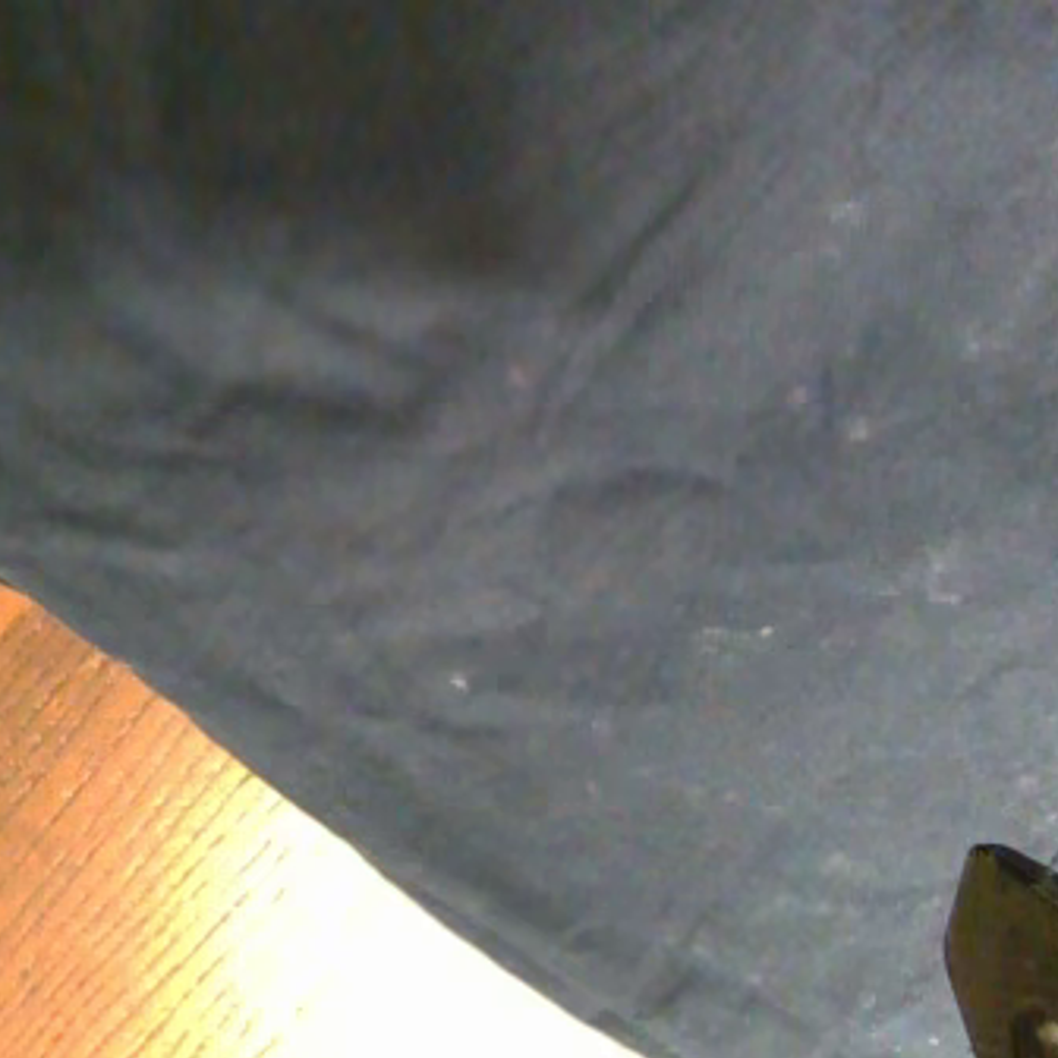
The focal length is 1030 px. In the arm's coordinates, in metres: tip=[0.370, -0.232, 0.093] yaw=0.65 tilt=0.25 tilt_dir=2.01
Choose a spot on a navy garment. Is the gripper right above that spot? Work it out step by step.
Navy garment: pixel (710, 420)
Going straight down, the gripper lands at: (412, 655)
Error right in the image ≈ 0.052 m
Error up in the image ≈ 0.043 m
Image right, in the arm's axes = (cos(yaw), sin(yaw)) = (cos(0.65), sin(0.65)) = (0.796, 0.605)
Image up, in the arm's axes = (-sin(yaw), cos(yaw)) = (-0.605, 0.796)
Move = error right · image right + error up · image up = 0.052 · (0.796, 0.605) + 0.043 · (-0.605, 0.796) = (0.015, 0.066) m
Target = tip + move = (0.370, -0.232) + (0.015, 0.066) = (0.385, -0.166) m
Length of the move = √(0.015² + 0.066²) = 0.068 m
Lined up (within 0.02 m)? 0.068 ≥ 0.02, so no
